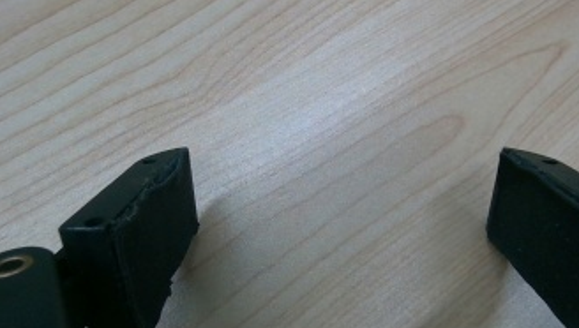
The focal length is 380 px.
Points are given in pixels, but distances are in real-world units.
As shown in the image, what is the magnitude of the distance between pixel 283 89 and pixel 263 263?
2.14 inches

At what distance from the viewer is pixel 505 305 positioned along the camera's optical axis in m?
0.088

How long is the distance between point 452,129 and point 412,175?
0.066 ft

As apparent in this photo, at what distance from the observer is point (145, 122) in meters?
0.117

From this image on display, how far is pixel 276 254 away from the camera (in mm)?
97

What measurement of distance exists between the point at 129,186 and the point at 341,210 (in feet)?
0.173

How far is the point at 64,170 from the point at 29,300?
66 mm

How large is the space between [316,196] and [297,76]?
0.041 meters

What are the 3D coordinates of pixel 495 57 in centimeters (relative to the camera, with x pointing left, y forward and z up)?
(-6.7, 12.2, 3.5)

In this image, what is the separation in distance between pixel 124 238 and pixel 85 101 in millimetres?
77

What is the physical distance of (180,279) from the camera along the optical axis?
0.096 metres

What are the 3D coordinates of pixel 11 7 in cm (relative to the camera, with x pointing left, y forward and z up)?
(9.7, 14.2, 5.5)

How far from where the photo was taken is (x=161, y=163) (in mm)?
81

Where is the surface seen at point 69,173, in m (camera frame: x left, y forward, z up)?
(0.061, 0.111, -0.003)

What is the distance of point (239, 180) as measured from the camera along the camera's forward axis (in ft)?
0.351

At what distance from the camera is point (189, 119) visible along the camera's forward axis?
4.61 inches

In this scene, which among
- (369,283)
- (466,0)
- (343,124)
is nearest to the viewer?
(369,283)

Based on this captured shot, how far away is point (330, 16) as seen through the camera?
13.3cm

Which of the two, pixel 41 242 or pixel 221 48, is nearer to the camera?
pixel 41 242

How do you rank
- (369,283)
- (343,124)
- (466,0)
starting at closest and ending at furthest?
(369,283) < (343,124) < (466,0)

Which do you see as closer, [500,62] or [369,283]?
[369,283]

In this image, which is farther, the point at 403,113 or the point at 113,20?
the point at 113,20

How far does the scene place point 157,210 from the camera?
7.2cm
